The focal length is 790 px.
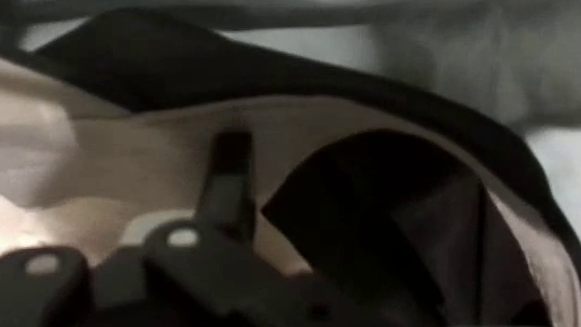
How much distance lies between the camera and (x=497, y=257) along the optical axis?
0.687 ft

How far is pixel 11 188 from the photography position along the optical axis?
0.645ft

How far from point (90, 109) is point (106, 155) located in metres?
0.014

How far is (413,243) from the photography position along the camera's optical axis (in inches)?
8.22

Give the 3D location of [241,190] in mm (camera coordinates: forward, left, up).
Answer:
(135, 8, -4)

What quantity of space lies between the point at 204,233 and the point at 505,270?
116 mm

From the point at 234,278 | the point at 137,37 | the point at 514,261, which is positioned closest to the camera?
the point at 234,278

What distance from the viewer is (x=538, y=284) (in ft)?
0.683

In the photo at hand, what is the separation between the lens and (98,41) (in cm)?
17.8

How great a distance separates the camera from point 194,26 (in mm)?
182

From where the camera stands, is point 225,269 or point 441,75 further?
point 441,75

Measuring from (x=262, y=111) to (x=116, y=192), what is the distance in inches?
1.87

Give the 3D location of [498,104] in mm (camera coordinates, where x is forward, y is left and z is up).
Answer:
(196, -52, 15)

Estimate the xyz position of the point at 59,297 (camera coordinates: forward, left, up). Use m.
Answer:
(0.105, 0.029, -0.017)

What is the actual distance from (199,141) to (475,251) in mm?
85

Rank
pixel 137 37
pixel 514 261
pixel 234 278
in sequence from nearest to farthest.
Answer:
pixel 234 278, pixel 137 37, pixel 514 261

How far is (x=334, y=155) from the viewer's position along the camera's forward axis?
0.655 ft

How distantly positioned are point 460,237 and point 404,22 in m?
0.059

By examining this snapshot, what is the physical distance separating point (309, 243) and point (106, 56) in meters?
0.071

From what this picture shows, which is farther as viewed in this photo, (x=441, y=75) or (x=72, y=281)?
(x=441, y=75)

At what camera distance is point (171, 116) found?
16.0 cm

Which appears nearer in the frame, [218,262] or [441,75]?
[218,262]

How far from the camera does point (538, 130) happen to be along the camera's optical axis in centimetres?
19.8
